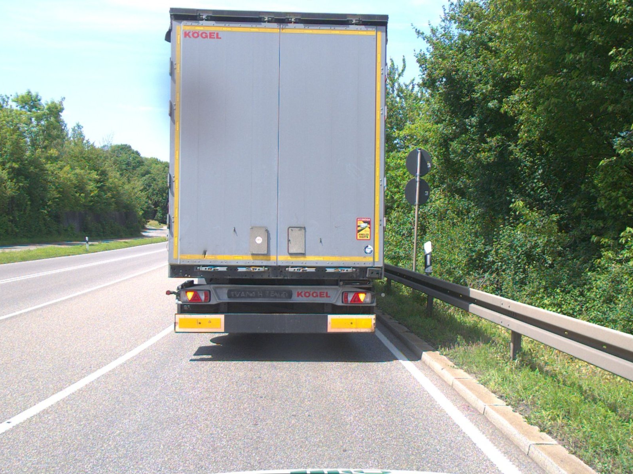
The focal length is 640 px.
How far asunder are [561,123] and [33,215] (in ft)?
176

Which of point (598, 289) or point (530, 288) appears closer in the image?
point (598, 289)

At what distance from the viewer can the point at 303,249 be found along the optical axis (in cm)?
773

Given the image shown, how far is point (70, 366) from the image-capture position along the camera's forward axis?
277 inches

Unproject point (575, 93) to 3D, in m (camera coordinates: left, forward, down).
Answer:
(-4.31, 10.72, -2.29)

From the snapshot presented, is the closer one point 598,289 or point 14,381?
point 14,381

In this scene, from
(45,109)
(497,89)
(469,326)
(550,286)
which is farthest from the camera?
(45,109)

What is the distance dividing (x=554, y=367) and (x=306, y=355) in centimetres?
289

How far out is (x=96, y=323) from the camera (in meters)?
10.4

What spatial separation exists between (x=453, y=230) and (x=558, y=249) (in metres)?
4.75

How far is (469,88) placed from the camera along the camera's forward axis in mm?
14771

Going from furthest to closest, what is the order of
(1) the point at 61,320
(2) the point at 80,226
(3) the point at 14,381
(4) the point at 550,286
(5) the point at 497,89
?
(2) the point at 80,226
(5) the point at 497,89
(4) the point at 550,286
(1) the point at 61,320
(3) the point at 14,381

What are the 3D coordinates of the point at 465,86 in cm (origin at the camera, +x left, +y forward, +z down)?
(-337, 1455, -327)

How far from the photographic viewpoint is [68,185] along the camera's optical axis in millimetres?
67371

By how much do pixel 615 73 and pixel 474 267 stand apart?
20.5 feet

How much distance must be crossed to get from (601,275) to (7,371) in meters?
8.58

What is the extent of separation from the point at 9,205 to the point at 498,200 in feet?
156

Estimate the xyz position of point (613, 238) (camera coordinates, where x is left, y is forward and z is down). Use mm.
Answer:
(-5381, 11659, 33)

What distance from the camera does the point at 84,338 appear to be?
29.4ft

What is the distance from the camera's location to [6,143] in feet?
173

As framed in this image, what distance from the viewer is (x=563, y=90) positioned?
11146 millimetres

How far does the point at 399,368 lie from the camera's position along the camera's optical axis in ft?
24.0

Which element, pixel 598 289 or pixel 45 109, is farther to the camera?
pixel 45 109
